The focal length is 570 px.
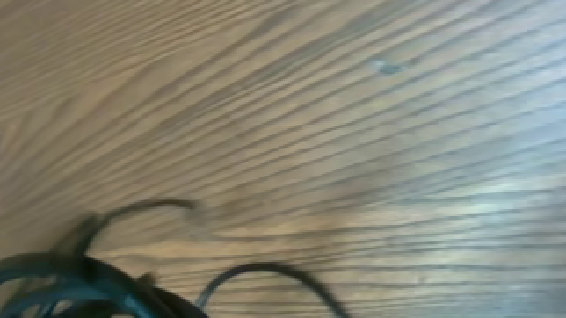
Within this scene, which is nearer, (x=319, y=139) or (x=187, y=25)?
(x=319, y=139)

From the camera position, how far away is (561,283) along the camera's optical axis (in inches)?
10.64

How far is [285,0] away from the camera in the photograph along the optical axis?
1.103ft

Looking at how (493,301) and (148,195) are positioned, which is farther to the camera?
(148,195)

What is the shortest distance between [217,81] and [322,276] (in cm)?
13.6

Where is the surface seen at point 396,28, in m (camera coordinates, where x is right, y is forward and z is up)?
(0.058, 0.306, 0.066)

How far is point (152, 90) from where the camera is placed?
38.4cm

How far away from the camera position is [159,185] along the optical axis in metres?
0.38

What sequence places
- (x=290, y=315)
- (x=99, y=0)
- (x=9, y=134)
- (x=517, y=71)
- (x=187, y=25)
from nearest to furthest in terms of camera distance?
(x=517, y=71), (x=290, y=315), (x=187, y=25), (x=99, y=0), (x=9, y=134)

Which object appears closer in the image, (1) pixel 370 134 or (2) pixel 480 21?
(2) pixel 480 21

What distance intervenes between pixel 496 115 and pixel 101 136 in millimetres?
264

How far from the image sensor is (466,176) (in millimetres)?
290

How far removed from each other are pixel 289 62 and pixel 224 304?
15.6cm

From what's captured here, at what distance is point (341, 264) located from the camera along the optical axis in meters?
0.32

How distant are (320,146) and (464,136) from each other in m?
0.08

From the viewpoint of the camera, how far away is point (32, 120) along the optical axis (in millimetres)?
442

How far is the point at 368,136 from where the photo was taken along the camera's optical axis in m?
0.31

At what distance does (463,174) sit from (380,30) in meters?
0.09

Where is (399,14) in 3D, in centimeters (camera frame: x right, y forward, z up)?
(5.9, 30.5, 7.3)

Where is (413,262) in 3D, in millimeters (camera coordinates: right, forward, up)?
(68, 302, -55)

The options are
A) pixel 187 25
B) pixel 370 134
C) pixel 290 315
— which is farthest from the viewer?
pixel 187 25

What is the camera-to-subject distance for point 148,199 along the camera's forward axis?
388 mm

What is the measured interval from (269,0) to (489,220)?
17.2 cm
